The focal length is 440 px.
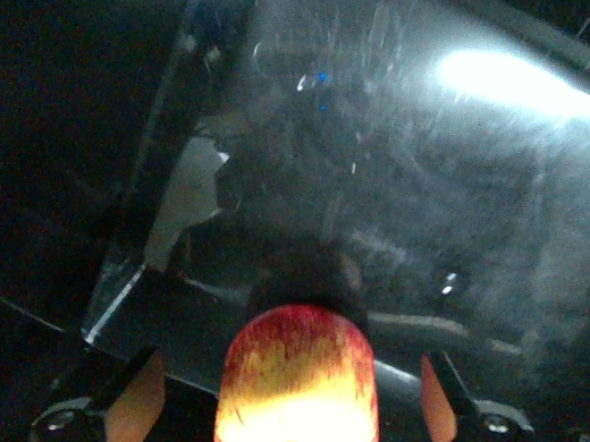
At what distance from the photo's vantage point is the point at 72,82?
0.399 ft

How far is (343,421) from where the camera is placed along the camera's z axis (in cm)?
15.4

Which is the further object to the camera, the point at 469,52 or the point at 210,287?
the point at 210,287

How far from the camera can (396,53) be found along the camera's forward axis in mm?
169

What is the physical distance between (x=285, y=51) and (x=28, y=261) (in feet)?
0.388

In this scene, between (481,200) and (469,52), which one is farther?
(481,200)

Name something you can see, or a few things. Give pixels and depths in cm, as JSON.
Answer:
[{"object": "red-and-yellow apple", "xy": [296, 394], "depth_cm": 15.5}, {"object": "box floor", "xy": [409, 192], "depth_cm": 18.9}]

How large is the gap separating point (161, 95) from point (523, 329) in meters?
0.196

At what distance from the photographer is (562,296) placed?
7.84 inches

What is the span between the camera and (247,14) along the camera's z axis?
169mm

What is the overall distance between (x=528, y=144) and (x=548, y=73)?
2.9 centimetres

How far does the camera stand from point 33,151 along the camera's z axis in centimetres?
12.1

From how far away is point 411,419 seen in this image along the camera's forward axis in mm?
231

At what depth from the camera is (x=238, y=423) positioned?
6.17 inches

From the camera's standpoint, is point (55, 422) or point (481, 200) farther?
point (481, 200)

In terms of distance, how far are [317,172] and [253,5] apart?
0.071 m

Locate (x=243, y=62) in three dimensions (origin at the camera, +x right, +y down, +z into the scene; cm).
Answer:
(-2.1, -6.4, 17.6)

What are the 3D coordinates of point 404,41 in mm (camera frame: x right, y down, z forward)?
(43, -70, 167)
